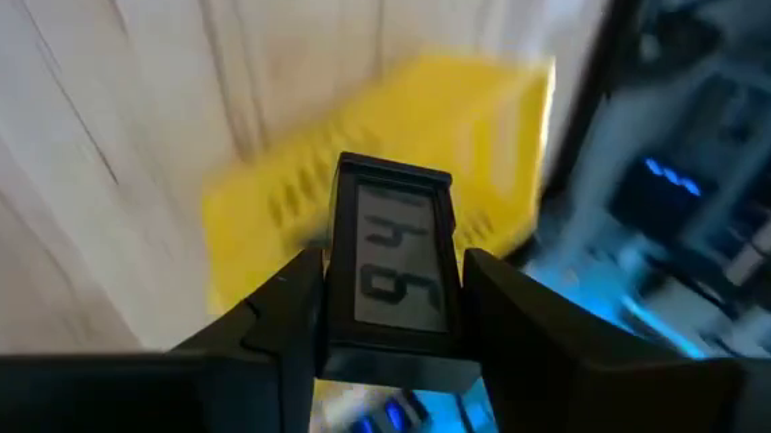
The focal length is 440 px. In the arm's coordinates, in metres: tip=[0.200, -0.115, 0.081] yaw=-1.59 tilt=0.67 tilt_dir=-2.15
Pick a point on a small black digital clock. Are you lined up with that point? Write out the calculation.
Small black digital clock: pixel (396, 345)
Where the gripper would land if lowered vertically: (396, 265)
Gap right in the image: about -0.016 m
Gap up in the image: about 0.006 m (measured parallel to the ground, though from here the point appears below the landing spot)
Image right, in the arm's axes = (cos(yaw), sin(yaw)) = (cos(-1.59), sin(-1.59)) = (-0.019, -1.000)
Image up, in the arm's axes = (-sin(yaw), cos(yaw)) = (1.000, -0.019)
Move = gap right * image right + gap up * image up = -0.016 * (-0.019, -1.000) + 0.006 * (1.000, -0.019) = (0.006, 0.016) m
Target = tip + move = (0.200, -0.115) + (0.006, 0.016) = (0.206, -0.099) m
Distance to move = sqrt(0.006^2 + 0.016^2) = 0.017 m
Lined up (within 0.02 m)? 0.017 < 0.02, so yes
